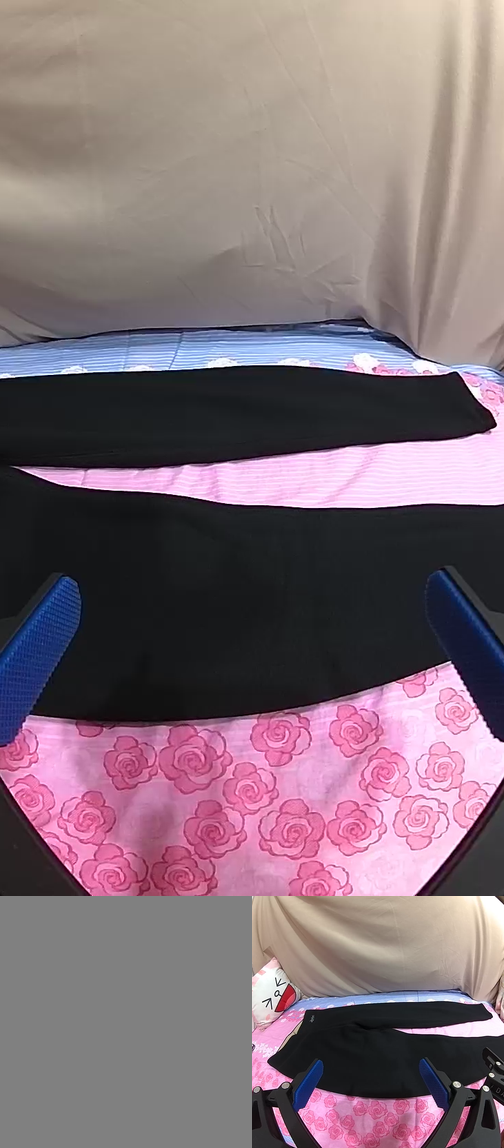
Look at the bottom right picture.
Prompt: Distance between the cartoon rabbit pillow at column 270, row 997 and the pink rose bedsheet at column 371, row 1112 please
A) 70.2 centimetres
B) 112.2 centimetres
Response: A)

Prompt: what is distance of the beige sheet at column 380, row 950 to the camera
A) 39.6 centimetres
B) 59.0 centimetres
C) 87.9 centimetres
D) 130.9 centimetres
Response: A)

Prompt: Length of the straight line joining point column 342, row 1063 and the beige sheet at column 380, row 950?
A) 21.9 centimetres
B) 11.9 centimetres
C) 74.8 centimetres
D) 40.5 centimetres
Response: D)

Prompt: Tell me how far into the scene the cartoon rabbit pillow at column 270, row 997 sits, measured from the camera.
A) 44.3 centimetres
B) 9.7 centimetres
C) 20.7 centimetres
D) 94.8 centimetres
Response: A)

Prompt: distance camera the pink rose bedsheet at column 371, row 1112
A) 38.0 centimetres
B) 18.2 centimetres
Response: B)

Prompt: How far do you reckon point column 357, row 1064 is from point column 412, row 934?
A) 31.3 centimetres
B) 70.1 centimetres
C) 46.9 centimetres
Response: C)

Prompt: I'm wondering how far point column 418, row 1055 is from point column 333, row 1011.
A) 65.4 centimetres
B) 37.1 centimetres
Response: B)

